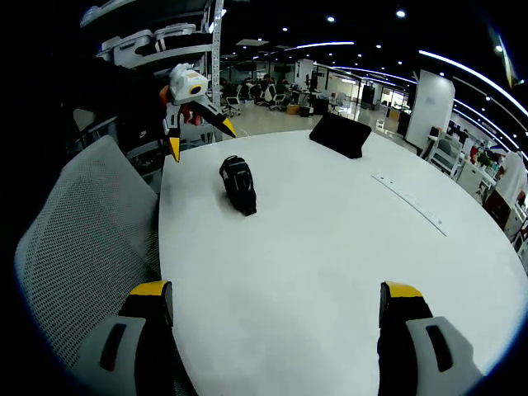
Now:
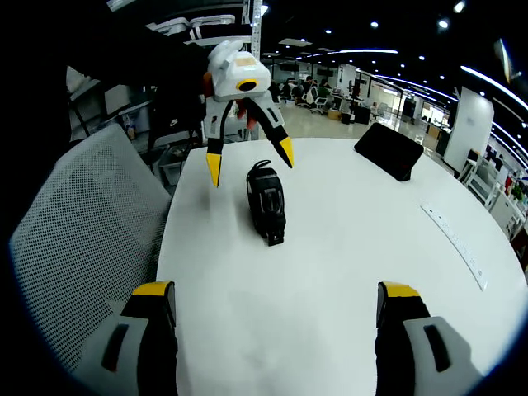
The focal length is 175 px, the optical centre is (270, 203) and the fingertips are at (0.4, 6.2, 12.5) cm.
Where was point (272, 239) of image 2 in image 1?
[247, 209]
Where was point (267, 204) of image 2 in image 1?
[240, 182]
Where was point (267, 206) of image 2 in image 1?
[241, 184]
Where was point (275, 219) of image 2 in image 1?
[248, 193]
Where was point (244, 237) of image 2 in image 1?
[224, 214]
